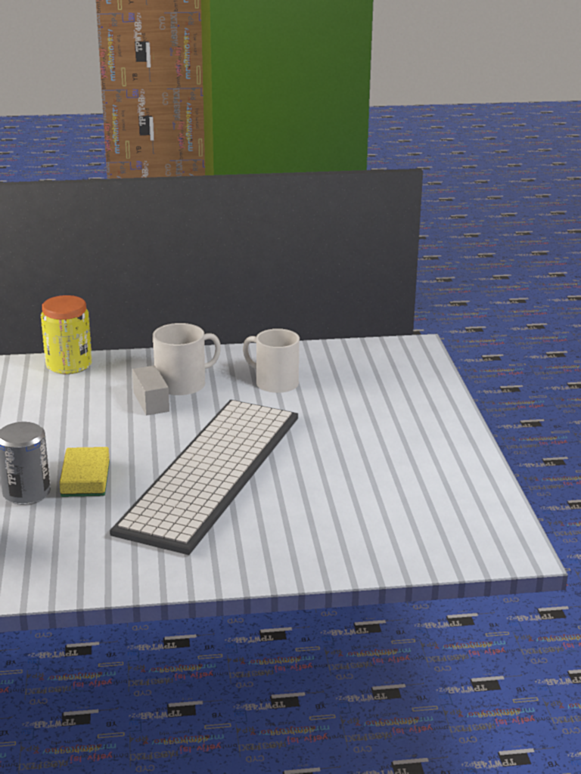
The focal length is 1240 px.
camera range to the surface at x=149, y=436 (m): 2.09
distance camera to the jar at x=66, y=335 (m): 2.24
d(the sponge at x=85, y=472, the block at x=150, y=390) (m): 0.25
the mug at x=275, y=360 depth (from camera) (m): 2.20
